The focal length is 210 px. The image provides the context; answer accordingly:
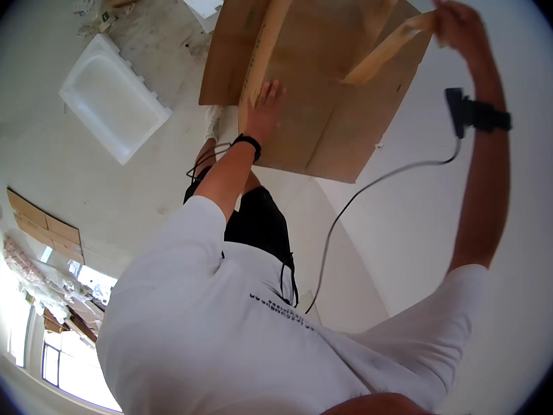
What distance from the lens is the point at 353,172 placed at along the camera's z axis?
0.81 metres

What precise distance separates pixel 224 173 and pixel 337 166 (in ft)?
1.74

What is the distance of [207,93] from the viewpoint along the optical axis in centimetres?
90.8

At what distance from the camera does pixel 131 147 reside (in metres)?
1.00

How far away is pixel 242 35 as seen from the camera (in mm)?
767

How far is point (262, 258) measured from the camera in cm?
54.1

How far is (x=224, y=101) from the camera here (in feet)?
3.29

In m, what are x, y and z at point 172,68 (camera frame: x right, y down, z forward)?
(-0.567, -0.750, 0.876)

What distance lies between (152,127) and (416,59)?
130.9 cm

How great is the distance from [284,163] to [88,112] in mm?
1168

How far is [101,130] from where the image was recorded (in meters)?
0.84

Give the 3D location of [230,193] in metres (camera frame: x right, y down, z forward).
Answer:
(-0.081, -0.024, 0.369)

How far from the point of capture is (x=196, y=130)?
1.11 metres

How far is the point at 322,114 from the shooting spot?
24.38 inches

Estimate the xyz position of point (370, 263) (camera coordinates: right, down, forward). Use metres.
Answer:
(0.441, 0.265, 0.908)
